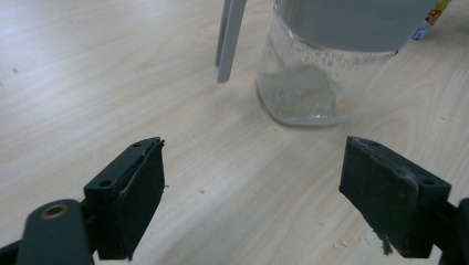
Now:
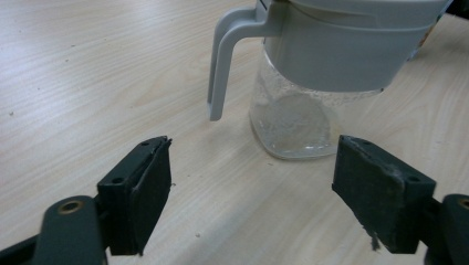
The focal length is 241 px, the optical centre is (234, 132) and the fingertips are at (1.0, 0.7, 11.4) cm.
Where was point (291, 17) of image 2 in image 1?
out of view
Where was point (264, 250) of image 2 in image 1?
[268, 208]
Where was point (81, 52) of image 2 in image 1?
[85, 14]
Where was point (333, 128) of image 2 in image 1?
[339, 99]
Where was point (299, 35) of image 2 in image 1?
out of view
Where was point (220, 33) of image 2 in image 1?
out of view
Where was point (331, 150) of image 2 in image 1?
[336, 120]
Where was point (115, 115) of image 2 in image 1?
[121, 76]
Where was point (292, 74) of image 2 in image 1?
[305, 29]
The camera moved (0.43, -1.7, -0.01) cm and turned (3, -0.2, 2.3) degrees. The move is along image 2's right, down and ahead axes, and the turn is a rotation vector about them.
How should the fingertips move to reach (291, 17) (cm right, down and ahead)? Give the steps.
Same point in image 1: out of view, so can't triangulate
Estimated depth: about 12.0 cm
Right of the camera = (x - centre x) * depth / focal length = (291 - 234) * 12.0 / 241 = 2.8 cm
Down from the camera = (y - centre y) * depth / focal length = (17 - 132) * 12.0 / 241 = -5.7 cm
From the fingertips = (right, down, depth) - fingertips = (2.8, -5.7, 12.0) - (1.0, 0.7, 11.4) = (1.8, -6.4, 0.6) cm
If I closed now, would that point be between the fingertips? no
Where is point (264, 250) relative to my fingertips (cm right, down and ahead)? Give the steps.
Same point in image 1: (268, 208)
Lens distortion: small
With the camera's turn undone = (268, 208) rotated by (-3, 0.2, -2.3) degrees = (273, 221)
Shift in y = 221 - 250 = -29 px
Pixels from centre = 221 - 132 = 89 px
Depth = (focal length * move down - pixels from centre * move ahead) / shift = (241 * (-1.7) - 89 * (-0.01)) / (-29) = (-409.7 - (-0.89)) / (-29) = -408.81 / (-29) = 14.1 cm
Right of the camera = (x - centre x) * depth / focal length = (264 - 234) * 14.1 / 241 = 1.8 cm
Down from the camera = (y - centre y) * depth / focal length = (250 - 132) * 14.1 / 241 = 6.9 cm
From the fingertips = (right, down, depth) - fingertips = (1.8, 6.9, 14.1) - (1.0, 0.7, 11.4) = (0.8, 6.2, 2.7) cm
If I closed now, would that point be between the fingertips? no
